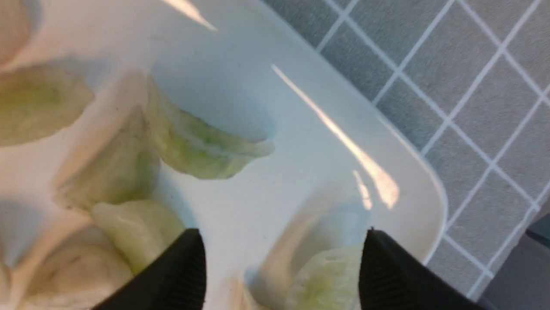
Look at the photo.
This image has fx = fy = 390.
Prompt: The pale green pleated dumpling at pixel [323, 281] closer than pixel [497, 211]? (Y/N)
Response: Y

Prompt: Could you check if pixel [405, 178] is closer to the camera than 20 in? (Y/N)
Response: Y

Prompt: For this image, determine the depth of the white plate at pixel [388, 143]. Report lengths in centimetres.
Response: 19.3 cm

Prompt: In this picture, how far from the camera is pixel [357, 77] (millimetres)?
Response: 195 mm

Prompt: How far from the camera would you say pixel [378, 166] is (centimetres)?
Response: 19.5 cm

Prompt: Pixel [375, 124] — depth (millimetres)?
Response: 188 mm

